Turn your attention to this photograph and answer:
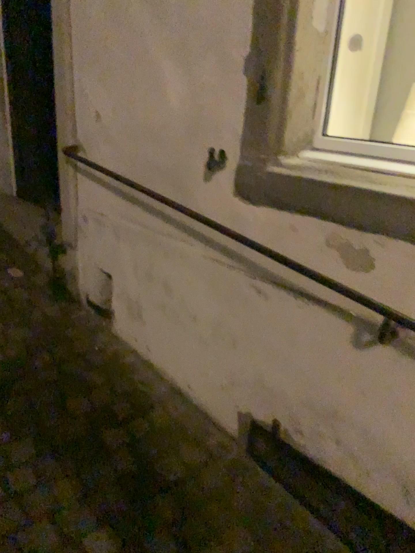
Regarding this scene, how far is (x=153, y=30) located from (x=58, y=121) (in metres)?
0.79

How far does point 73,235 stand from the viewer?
2334mm

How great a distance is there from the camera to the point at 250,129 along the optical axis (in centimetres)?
142

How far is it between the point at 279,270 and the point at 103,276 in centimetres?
102

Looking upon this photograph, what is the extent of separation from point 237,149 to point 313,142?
0.23 meters

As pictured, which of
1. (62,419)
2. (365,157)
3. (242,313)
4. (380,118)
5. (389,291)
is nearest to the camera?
(389,291)

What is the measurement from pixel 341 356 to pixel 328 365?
6 cm

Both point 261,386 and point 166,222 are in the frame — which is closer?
point 261,386

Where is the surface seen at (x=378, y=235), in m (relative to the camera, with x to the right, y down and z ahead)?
(0.43, -0.09, 1.16)

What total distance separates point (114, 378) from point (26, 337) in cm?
46

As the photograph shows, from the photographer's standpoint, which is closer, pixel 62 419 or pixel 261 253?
pixel 261 253

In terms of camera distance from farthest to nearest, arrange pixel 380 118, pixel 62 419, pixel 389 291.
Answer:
pixel 380 118 > pixel 62 419 > pixel 389 291

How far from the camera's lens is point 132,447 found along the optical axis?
5.26ft

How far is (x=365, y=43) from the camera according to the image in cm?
178

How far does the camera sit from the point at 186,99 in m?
1.57

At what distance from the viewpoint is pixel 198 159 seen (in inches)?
62.6

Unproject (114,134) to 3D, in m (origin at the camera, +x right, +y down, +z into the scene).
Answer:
(-0.38, -0.56, 1.90)

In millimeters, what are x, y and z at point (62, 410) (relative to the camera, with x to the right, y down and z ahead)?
(-532, 518, 1715)

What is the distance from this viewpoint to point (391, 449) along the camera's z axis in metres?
1.23

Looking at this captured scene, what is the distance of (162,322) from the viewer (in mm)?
1884

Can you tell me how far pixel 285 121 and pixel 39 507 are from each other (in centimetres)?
133

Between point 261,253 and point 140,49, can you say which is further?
point 140,49

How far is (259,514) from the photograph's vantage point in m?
1.46
